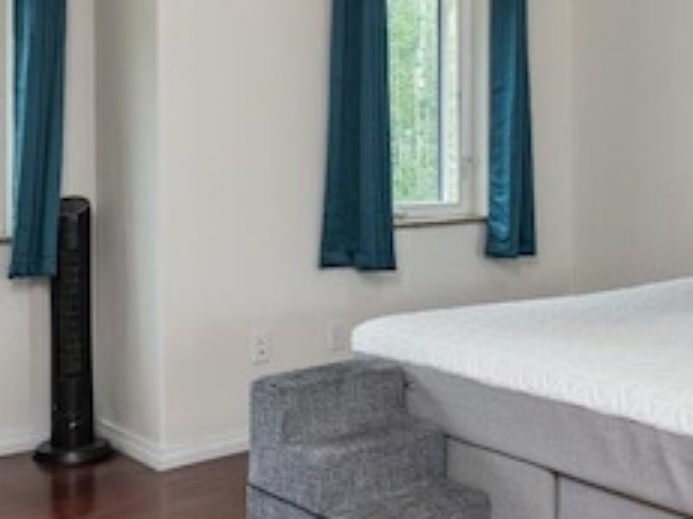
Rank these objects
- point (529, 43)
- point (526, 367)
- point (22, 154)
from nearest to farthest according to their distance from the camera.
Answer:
point (526, 367)
point (22, 154)
point (529, 43)

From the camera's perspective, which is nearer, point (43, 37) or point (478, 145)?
point (43, 37)

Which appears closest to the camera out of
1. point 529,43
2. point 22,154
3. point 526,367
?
point 526,367

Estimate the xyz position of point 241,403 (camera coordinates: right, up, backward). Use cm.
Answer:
(-41, -58, -428)

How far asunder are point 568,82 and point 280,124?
5.73 feet

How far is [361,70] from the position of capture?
4274 mm

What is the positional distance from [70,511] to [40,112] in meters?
1.52

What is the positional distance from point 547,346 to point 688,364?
15.2 inches

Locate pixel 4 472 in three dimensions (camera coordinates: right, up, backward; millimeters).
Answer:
(-1272, -793, -4067)

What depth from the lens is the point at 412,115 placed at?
16.1 feet

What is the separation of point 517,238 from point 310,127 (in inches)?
47.5

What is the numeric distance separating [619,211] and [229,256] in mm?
2012

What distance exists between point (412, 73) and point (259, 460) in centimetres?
254

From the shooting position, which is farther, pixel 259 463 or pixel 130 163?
pixel 130 163

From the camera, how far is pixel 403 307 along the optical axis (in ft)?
15.6

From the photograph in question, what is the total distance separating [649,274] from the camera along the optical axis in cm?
489

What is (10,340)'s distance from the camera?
4.31 meters

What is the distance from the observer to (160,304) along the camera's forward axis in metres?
4.05

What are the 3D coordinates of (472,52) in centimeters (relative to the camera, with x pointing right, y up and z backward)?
(62, 102, -499)

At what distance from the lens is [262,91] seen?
422 centimetres

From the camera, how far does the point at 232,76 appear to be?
4.13 meters

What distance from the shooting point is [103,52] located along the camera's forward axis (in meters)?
4.34
